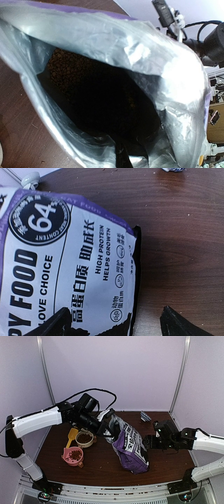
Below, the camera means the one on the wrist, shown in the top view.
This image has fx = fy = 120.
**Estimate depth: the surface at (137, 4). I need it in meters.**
The camera is 0.505 meters from the surface at (137, 4).

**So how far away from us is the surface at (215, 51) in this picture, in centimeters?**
13.3 centimeters from the camera.

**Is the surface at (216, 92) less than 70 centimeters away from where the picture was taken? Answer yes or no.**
No.

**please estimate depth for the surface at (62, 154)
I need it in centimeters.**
Somewhere near 25.0 centimeters.

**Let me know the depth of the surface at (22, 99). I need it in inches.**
About 9.0 inches.

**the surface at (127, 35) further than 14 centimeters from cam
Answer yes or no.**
No.

